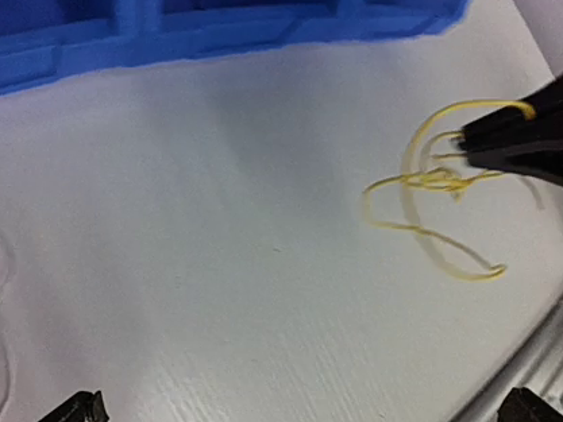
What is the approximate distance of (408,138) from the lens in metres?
0.38

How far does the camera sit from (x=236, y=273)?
10.82 inches

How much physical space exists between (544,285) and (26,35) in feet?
1.61

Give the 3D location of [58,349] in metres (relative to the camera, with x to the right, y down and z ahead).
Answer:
(-0.117, 0.074, 0.216)

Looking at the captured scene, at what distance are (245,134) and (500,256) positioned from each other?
10.43 inches

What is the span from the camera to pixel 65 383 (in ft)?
0.70

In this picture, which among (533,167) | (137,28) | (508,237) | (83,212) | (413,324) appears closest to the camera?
(533,167)

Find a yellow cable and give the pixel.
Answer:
(444, 181)

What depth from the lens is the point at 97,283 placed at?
0.23 metres

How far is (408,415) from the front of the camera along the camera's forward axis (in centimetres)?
30.4

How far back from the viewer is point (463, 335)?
34.9 cm

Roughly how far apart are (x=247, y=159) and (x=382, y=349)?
0.16m

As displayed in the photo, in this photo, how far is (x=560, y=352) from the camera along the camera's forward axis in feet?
1.29

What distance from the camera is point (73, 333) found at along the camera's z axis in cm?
22.2

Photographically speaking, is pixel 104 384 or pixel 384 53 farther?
pixel 384 53

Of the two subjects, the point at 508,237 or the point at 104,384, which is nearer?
the point at 104,384

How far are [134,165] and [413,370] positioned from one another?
0.789 feet

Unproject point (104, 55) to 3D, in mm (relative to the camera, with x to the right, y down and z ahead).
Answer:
(-96, -82, 225)
